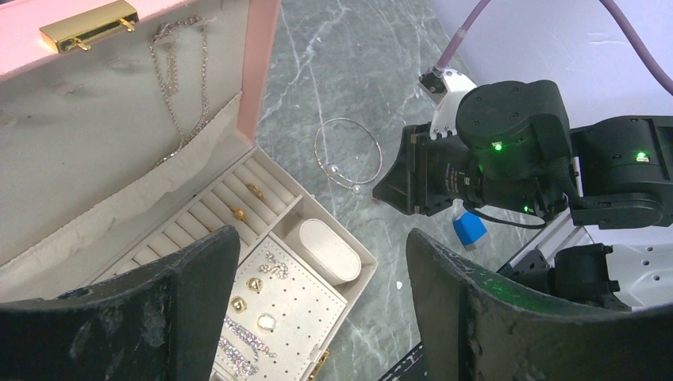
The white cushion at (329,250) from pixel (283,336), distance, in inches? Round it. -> 3
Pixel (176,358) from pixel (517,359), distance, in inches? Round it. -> 3
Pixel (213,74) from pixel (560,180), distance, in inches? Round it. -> 11
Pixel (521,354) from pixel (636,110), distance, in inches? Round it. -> 28
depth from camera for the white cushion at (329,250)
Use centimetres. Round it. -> 32
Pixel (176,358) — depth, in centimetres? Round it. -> 9
